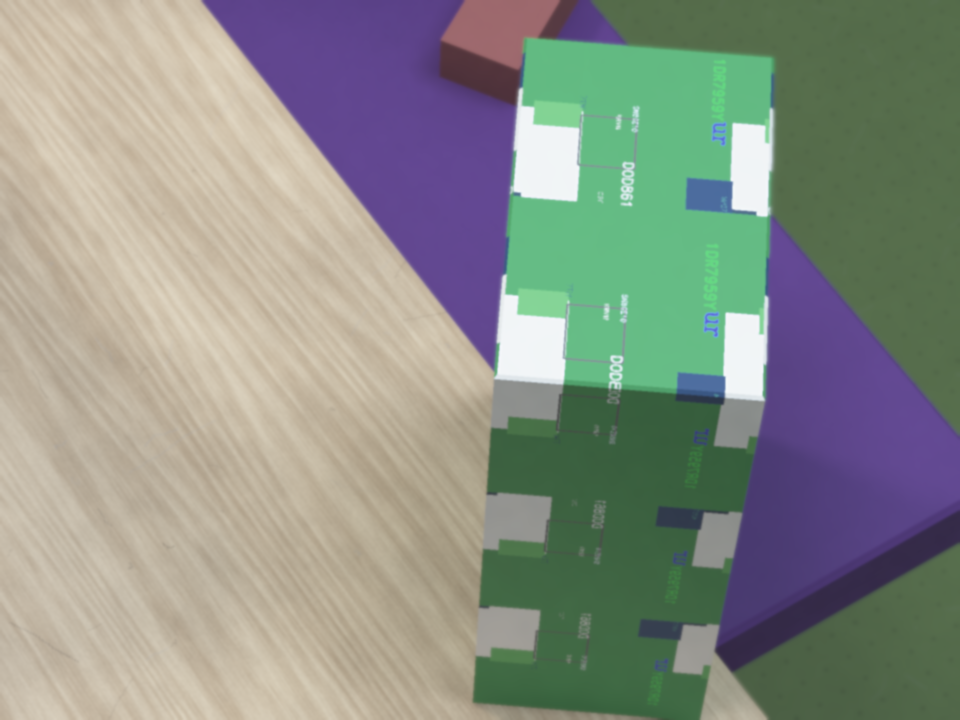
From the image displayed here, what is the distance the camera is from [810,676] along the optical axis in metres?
1.74

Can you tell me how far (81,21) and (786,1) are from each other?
1140 millimetres

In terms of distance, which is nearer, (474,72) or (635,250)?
(635,250)

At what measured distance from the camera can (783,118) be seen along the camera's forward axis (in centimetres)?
197.1

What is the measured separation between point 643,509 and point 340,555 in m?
0.14

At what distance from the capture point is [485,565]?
75.3 cm

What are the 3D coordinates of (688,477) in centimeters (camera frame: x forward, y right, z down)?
(71.2, 4.9, 2.8)

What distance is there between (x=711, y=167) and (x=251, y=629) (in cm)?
20.0

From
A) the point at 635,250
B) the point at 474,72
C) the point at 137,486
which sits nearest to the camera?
the point at 635,250

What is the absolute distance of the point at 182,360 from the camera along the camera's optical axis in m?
0.88

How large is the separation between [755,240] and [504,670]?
155mm

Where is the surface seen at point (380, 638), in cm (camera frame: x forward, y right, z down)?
(82.6, -2.7, 7.6)

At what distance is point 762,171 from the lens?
0.72 metres

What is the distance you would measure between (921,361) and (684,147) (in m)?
1.17

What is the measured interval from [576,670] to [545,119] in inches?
6.18

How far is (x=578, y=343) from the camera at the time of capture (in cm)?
68.8

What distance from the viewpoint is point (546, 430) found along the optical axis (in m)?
0.70

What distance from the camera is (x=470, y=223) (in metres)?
0.91

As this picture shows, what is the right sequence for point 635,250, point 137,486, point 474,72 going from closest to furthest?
point 635,250 < point 137,486 < point 474,72

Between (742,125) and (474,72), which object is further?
(474,72)

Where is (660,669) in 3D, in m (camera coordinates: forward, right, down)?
(0.791, 0.047, 0.081)

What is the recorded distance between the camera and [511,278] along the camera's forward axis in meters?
0.70

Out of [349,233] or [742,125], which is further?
[349,233]
